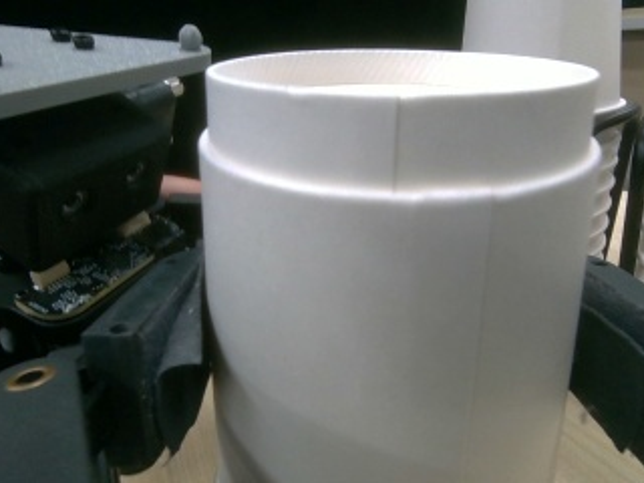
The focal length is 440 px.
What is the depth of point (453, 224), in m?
0.049
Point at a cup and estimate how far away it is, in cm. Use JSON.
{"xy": [385, 280], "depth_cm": 5.1}
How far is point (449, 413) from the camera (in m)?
0.059
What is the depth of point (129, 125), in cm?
10.5
